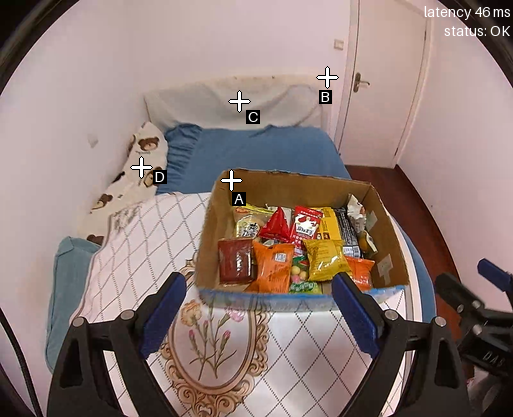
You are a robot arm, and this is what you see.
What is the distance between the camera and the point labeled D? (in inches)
42.8in
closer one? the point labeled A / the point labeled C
The point labeled A
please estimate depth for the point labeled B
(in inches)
48.3in
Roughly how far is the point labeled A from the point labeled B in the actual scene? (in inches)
58.3in
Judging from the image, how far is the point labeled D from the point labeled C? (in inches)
34.7in
